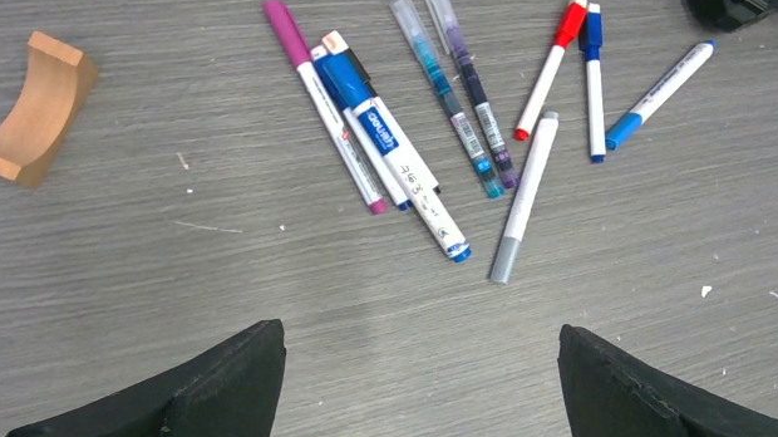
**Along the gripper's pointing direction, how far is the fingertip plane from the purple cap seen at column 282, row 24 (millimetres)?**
The approach depth from the fingertips to the purple cap seen at column 282, row 24 is about 236 millimetres.

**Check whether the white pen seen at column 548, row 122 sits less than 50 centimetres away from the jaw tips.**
yes

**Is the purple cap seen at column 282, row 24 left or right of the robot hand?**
For alignment with the purple cap seen at column 282, row 24, the direction of travel is left.

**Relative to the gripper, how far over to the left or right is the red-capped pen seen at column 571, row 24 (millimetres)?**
The side offset from the fingertips to the red-capped pen seen at column 571, row 24 works out to 100 millimetres to the right.

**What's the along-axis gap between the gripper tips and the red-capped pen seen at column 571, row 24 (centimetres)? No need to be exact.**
Moving straight along its axis, the tool tip reaches the level of the red-capped pen seen at column 571, row 24 after 28 centimetres.

